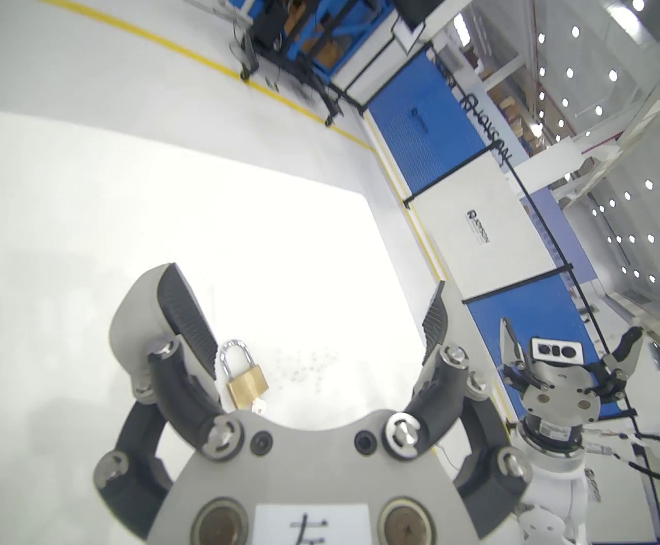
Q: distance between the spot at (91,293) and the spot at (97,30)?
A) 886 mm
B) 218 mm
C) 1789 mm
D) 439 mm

C

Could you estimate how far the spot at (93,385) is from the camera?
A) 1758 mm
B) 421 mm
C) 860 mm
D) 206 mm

D

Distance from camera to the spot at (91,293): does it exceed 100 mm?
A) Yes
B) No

A

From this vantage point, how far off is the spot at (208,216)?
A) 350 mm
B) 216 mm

A

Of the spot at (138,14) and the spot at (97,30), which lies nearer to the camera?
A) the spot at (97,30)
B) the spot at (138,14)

A

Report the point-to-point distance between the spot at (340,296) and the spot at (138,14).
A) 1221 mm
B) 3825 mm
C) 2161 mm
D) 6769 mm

C

